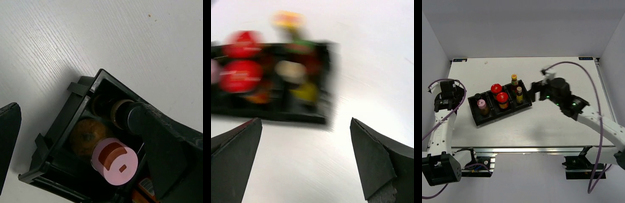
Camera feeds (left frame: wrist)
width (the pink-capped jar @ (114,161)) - 2.2 in
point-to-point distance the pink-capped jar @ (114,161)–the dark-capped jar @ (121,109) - 2.4 in
